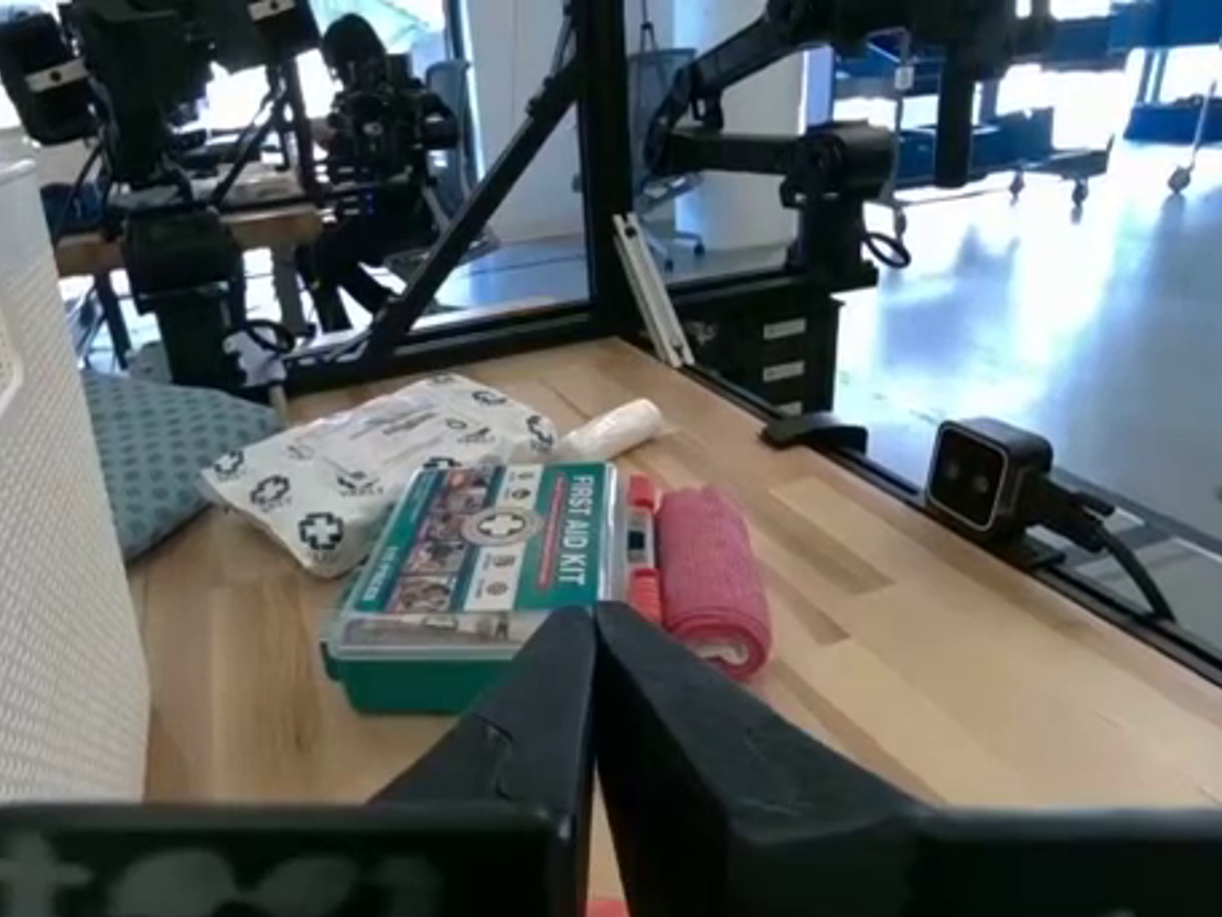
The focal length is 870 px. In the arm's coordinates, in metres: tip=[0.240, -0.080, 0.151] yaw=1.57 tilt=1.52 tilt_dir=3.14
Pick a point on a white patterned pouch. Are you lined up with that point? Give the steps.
White patterned pouch: pixel (317, 481)
Spot straight below the gripper: below the picture
Error right in the picture: about -0.131 m
Error up in the picture: about 0.349 m
Picture right, in the arm's axes = (cos(yaw), sin(yaw)) = (cos(1.57), sin(1.57)) = (0.001, 1.000)
Picture up, in the arm's axes = (-sin(yaw), cos(yaw)) = (-1.000, 0.001)
Move = error right * picture right + error up * picture up = -0.131 * (0.001, 1.000) + 0.349 * (-1.000, 0.001) = (-0.349, -0.131) m
Target = tip + move = (0.240, -0.080) + (-0.349, -0.131) = (-0.109, -0.211) m
Distance to move = sqrt((-0.349)^2 + (-0.131)^2) = 0.373 m
Lined up (within 0.02 m)? 0.373 >= 0.02, so no
